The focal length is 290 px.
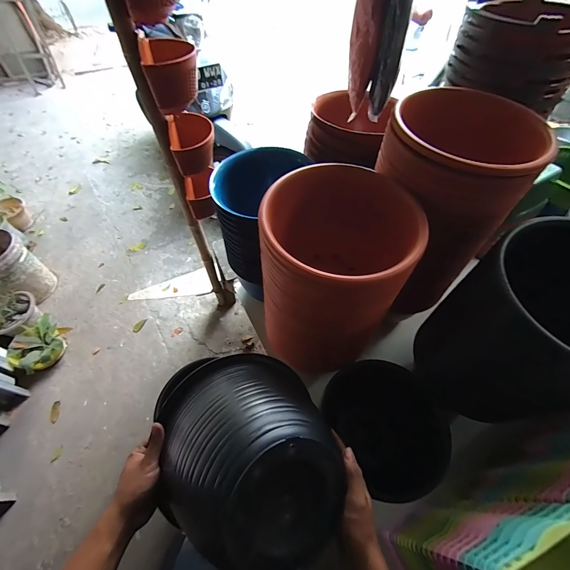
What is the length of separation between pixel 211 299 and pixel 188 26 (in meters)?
1.348

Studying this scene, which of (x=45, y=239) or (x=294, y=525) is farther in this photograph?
(x=45, y=239)

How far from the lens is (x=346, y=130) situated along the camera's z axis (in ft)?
2.716

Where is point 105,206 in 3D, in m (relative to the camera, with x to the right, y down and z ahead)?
(-1.295, -0.565, 2.100)

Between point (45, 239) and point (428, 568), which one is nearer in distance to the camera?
point (428, 568)

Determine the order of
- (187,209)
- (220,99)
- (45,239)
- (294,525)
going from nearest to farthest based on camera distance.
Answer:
(294,525) → (187,209) → (220,99) → (45,239)

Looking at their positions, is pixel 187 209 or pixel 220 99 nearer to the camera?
pixel 187 209

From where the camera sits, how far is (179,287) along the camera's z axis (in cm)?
170.6

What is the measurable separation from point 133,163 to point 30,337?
61.51 inches

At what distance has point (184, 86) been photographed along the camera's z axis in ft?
2.360

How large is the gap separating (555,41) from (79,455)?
1.937 meters

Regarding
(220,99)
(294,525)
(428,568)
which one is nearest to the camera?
(294,525)

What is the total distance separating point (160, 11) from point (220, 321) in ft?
4.024

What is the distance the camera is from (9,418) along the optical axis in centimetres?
123.9

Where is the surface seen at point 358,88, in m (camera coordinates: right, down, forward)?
(0.149, -0.399, 0.589)

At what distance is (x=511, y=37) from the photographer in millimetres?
634

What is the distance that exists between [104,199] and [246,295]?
1.719 metres

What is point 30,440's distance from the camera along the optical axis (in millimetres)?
1191

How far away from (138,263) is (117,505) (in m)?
1.616

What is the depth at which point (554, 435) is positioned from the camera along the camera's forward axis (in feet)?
2.000

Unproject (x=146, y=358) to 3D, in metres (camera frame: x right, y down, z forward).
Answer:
(-0.682, 0.365, 1.436)

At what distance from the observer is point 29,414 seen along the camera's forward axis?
1.262 meters

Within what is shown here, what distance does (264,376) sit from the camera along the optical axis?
0.535 m
